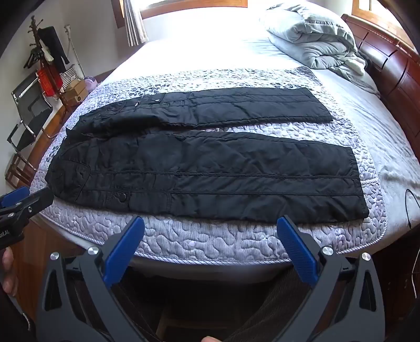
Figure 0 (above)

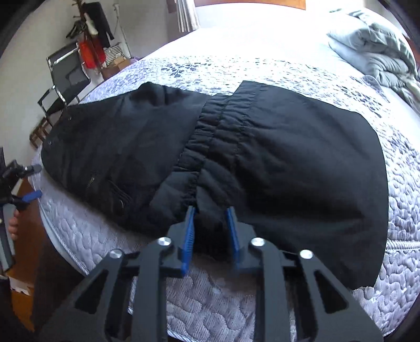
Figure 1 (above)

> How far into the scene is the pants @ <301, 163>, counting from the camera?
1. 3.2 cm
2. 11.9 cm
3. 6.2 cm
2.
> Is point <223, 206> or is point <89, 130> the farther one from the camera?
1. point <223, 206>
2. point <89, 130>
2.
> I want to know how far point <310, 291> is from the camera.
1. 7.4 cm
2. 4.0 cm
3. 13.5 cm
2.
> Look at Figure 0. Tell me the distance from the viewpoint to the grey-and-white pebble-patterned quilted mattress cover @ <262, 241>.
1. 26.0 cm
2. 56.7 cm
1.
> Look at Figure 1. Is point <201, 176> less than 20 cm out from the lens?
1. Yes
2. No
1.
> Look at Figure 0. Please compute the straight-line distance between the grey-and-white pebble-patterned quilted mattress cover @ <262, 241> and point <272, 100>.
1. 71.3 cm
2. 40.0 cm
2.
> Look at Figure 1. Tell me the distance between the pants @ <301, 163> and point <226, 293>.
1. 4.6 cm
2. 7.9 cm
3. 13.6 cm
3.
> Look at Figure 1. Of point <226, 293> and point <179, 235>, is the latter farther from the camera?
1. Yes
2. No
2.
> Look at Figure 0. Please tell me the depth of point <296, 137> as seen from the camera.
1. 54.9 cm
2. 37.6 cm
2.
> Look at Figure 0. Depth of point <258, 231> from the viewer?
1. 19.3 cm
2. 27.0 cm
2.
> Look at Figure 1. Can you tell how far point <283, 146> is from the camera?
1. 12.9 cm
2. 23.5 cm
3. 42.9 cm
1.
